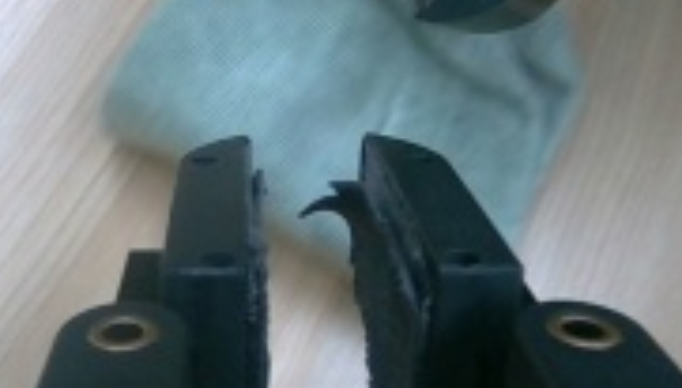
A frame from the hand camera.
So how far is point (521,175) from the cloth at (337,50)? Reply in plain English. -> It comes to 4.9 centimeters.
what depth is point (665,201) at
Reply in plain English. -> The camera is 19.2 centimeters from point (665,201).
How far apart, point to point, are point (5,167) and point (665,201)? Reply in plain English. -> Best guess: 14.2 centimeters.
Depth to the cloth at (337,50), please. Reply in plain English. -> I'd estimate 16.4 centimeters.
